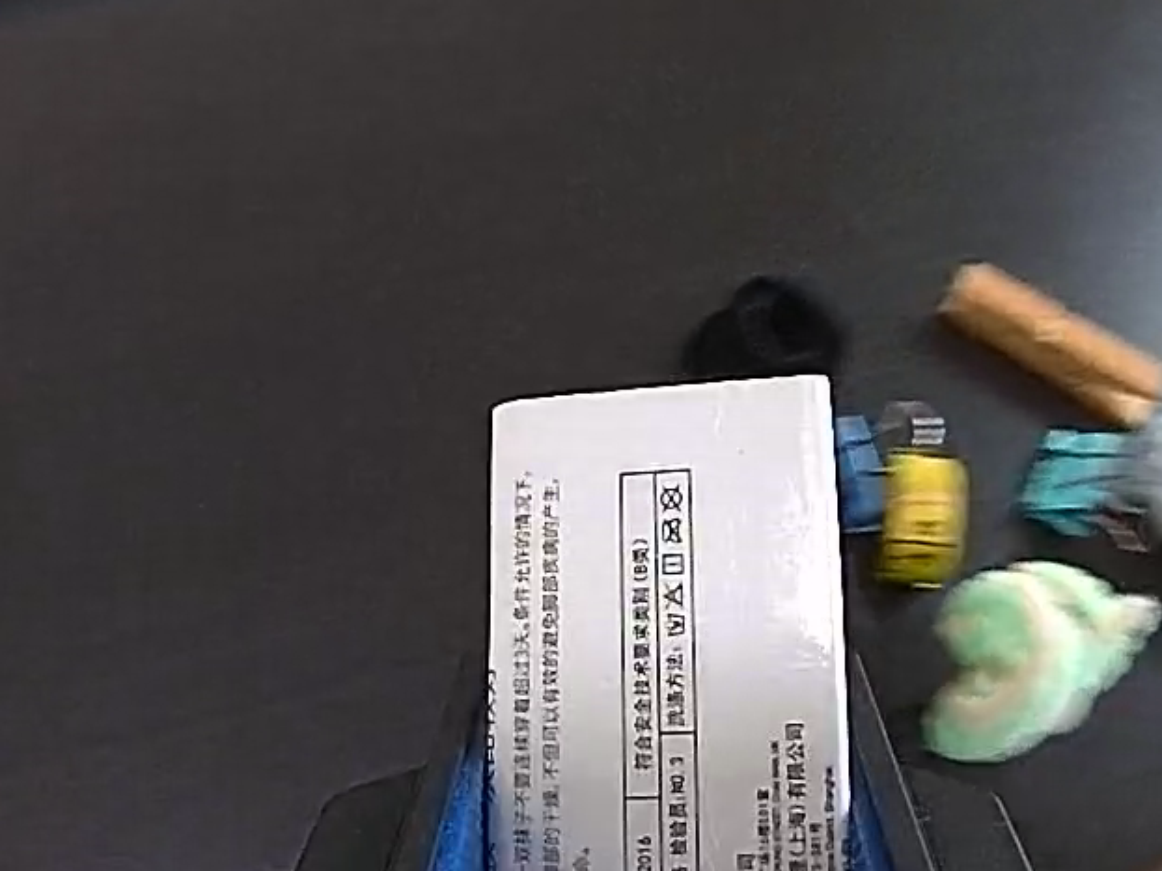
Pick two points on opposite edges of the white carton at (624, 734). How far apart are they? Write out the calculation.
Real span ~ 3.2 cm
Endpoints: (487, 734), (845, 734)
Apparent span = 845 - 487 = 358 px
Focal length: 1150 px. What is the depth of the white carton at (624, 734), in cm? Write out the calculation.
Depth = focal length * real span / apparent span = 1150 * 3.2 / 358 = 10.3 cm
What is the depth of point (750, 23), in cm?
35.9
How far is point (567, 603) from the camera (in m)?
0.104
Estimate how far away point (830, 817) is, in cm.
9.5
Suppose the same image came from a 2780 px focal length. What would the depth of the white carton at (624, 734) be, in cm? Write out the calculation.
Depth = focal length * real span / apparent span = 2780 * 3.2 / 358 = 24.8 cm
